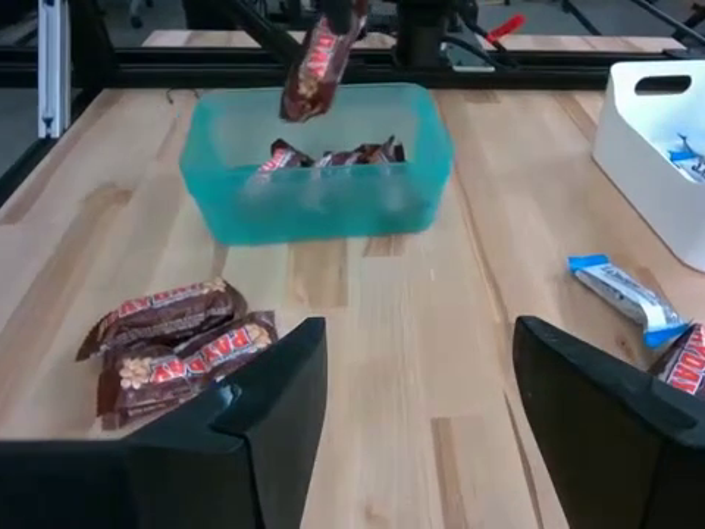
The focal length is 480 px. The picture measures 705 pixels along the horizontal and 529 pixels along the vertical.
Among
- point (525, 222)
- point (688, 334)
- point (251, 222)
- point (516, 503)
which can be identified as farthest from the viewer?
point (525, 222)

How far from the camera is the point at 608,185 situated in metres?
0.41

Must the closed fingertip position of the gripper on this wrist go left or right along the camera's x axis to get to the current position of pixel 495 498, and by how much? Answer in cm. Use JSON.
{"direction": "right", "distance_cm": 5.0}

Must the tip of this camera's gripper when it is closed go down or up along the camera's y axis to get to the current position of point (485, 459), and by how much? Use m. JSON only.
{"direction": "down", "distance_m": 0.081}

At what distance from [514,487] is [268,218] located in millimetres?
226

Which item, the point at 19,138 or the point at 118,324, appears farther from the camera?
the point at 19,138

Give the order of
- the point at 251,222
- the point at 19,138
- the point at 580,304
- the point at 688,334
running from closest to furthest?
the point at 688,334 → the point at 580,304 → the point at 251,222 → the point at 19,138

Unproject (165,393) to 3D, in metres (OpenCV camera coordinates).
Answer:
(-0.095, 0.066, 0.252)

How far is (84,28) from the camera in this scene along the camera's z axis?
0.51 m

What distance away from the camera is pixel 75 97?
0.53m

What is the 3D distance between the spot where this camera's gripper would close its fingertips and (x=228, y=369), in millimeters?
179

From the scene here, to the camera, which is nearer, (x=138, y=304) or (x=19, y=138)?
(x=138, y=304)

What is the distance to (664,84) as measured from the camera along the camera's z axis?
1.374 ft

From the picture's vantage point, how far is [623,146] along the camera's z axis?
0.38m

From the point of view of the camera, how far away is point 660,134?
0.44 m

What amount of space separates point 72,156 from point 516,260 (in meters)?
0.40

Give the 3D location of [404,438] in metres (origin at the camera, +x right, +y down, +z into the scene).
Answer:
(0.028, 0.090, 0.248)

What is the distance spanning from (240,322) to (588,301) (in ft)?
0.74

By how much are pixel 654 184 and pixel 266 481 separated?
1.269ft

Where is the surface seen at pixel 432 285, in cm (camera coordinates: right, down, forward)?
(5.5, 1.4, 32.6)

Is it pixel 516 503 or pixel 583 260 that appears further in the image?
pixel 583 260

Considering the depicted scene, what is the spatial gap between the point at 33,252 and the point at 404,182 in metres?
0.27

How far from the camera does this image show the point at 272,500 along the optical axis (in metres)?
0.07

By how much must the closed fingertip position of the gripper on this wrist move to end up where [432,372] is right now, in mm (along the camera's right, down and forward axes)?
(28, 45, 168)

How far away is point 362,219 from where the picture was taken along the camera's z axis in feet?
1.15

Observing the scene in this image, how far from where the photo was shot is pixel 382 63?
567 mm

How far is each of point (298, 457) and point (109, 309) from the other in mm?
277
